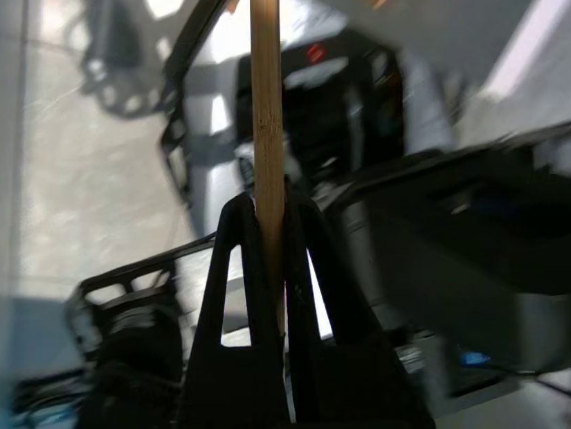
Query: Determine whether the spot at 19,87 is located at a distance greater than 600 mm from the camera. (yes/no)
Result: yes
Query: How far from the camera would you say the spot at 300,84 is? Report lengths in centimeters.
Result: roughly 78 cm
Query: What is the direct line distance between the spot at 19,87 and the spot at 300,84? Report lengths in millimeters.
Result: roughly 559 mm
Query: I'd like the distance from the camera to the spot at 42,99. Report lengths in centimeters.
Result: roughly 89 cm
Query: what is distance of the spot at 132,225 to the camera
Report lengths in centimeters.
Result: roughly 113 cm
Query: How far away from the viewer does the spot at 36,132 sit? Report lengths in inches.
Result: roughly 36 in
